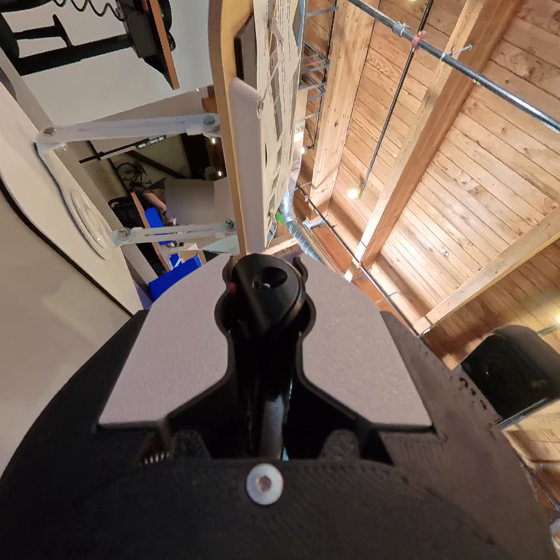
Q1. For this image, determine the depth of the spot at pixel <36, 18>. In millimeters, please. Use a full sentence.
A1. The z-distance from the camera to the spot at pixel <36, 18> is 2823 mm.

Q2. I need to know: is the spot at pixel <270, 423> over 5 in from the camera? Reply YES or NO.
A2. NO.

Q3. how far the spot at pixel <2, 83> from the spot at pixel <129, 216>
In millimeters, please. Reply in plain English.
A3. Straight-line distance, the spot at pixel <2, 83> to the spot at pixel <129, 216>: 2830 mm.

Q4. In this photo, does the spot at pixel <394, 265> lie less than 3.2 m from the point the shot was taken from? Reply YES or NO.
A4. NO.

